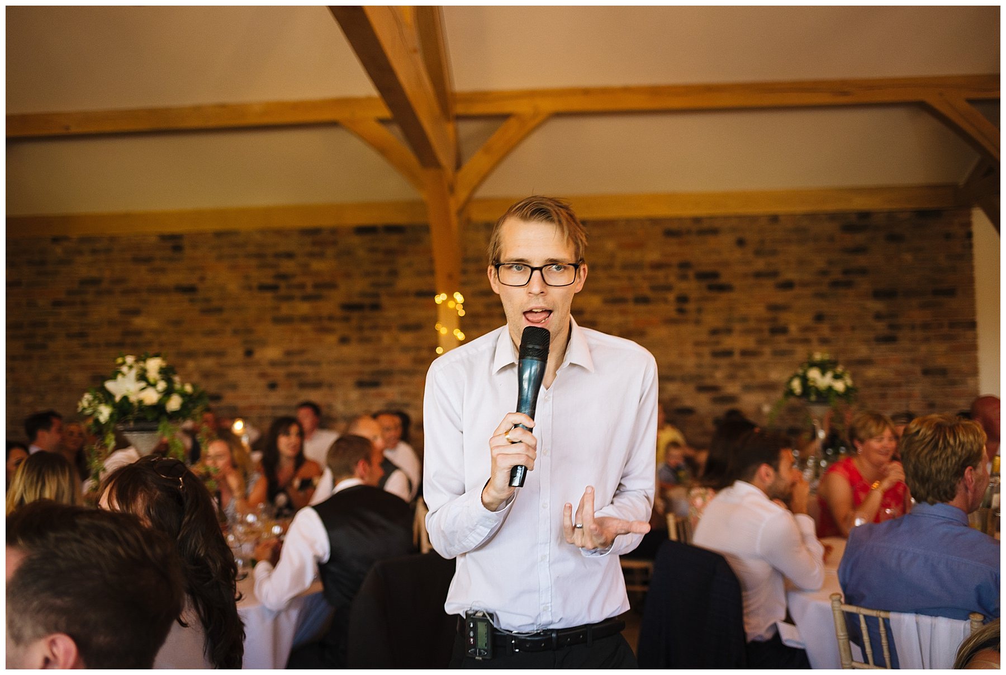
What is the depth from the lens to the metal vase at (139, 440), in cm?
402.3
